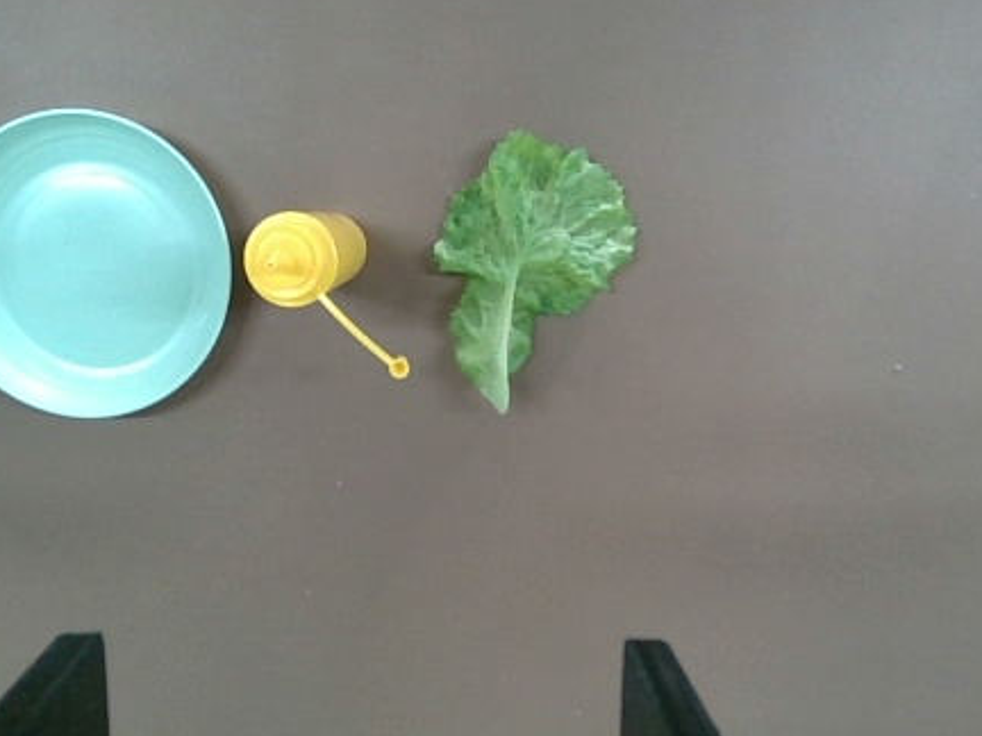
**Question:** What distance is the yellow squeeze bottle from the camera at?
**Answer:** 0.431 m.

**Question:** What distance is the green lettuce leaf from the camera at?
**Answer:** 0.552 m.

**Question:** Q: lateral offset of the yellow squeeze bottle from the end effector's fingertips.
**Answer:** 0.050 m left.

